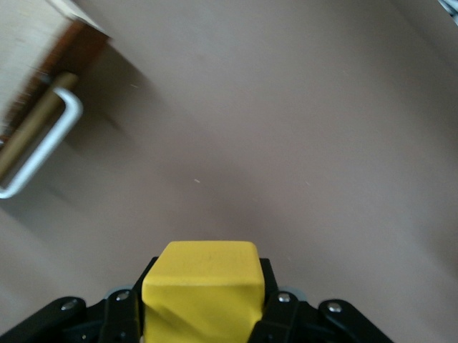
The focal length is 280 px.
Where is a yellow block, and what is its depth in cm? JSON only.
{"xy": [202, 289], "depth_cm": 10.6}
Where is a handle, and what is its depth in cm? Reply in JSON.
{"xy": [70, 116], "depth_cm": 35.4}
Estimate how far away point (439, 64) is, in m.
0.441
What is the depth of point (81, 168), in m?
0.490
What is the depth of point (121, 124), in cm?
47.4
